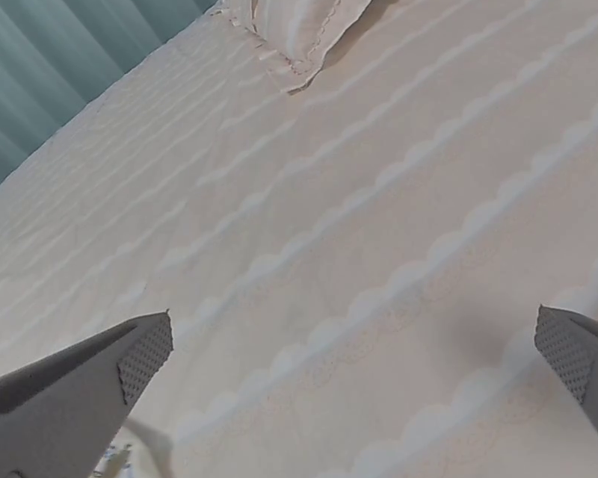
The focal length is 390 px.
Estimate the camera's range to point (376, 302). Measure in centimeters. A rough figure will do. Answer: 23 cm
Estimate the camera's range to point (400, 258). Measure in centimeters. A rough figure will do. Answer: 24 cm
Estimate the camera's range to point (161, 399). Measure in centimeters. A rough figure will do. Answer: 28 cm
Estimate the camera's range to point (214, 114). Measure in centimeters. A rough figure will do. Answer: 51 cm
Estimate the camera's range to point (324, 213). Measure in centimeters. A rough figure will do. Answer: 29 cm
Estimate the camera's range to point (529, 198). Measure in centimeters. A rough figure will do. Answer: 21 cm
